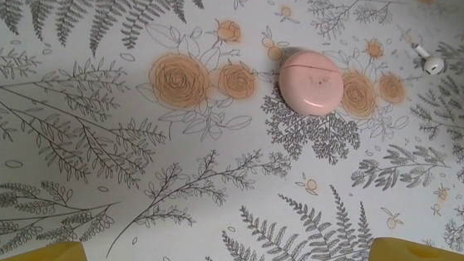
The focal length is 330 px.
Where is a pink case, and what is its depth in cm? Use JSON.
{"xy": [312, 87], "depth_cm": 22.5}
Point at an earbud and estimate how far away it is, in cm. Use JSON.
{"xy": [436, 65], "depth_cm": 29.4}
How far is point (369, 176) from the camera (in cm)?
24.8
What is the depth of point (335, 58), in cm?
26.8
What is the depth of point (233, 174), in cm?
21.1
